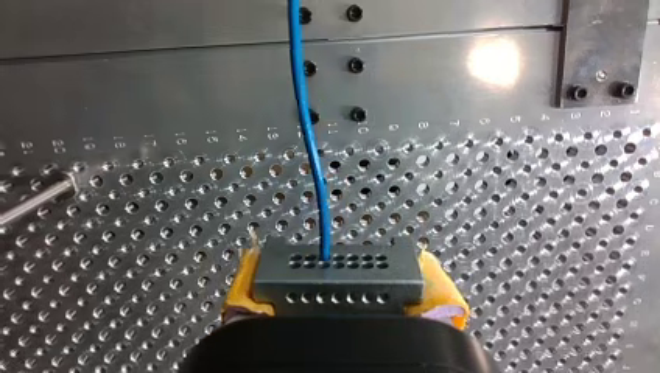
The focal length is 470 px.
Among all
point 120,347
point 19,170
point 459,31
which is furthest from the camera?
point 120,347

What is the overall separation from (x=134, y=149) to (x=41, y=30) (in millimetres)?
88

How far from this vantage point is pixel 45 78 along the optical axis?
0.294 m

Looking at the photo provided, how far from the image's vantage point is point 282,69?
0.972ft

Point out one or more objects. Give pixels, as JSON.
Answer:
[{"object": "grey connector", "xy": [340, 269]}]

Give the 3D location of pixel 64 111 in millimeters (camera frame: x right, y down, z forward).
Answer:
(-171, -57, 301)

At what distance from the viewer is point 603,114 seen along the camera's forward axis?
0.311m

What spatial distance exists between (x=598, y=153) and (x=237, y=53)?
25.1cm

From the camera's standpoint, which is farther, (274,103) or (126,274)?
(126,274)

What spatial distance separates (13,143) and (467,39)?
0.300m

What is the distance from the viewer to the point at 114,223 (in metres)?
0.326

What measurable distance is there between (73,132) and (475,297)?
0.302 meters

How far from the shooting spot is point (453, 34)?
0.293 meters

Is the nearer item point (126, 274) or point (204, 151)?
point (204, 151)

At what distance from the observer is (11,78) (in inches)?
11.56

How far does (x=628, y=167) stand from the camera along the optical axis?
323 mm

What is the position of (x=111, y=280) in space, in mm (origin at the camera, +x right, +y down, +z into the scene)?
(-159, 58, 339)

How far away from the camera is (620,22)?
28.9 centimetres
